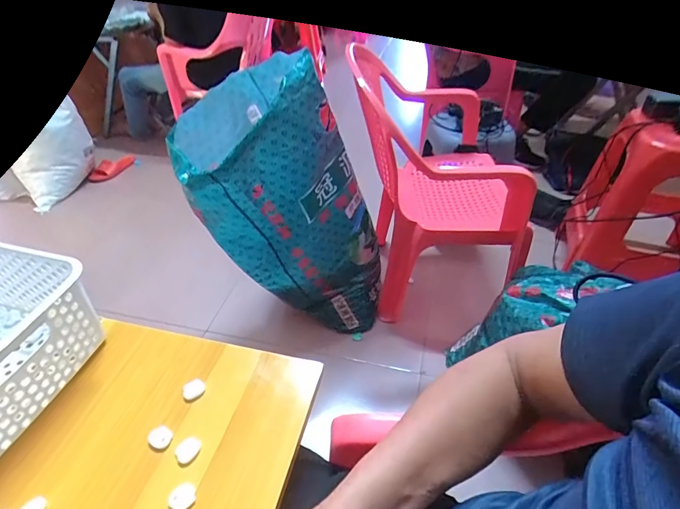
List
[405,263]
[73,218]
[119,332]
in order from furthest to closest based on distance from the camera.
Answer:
[73,218], [405,263], [119,332]

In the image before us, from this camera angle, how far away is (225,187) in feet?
2.487

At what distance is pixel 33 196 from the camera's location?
1.603 meters

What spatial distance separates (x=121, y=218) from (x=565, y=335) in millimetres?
1949

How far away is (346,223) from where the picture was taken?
0.985 m

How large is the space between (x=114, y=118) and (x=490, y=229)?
186.5 cm

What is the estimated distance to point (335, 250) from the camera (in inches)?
38.83

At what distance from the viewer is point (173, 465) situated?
38.2 centimetres

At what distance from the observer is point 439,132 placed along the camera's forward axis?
1.334 m

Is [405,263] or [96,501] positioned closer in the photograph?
[96,501]

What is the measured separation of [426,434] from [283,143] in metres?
0.613

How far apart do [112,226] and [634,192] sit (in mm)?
1940

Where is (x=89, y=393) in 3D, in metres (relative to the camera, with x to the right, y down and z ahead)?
(-0.273, 0.151, 0.440)

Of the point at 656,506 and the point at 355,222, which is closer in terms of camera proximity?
the point at 656,506

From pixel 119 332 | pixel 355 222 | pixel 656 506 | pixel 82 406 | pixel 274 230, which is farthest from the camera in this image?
pixel 355 222

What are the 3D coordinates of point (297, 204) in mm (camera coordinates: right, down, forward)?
(-92, -107, 868)

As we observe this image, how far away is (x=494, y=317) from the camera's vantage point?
2.709ft

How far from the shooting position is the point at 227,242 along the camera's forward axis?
905 mm

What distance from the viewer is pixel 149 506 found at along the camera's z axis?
0.357 m

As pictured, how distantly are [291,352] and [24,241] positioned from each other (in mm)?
1266

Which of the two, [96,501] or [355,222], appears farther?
[355,222]

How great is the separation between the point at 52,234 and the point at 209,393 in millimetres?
1631

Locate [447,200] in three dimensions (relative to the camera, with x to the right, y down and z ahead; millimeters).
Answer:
(289, -145, 1088)
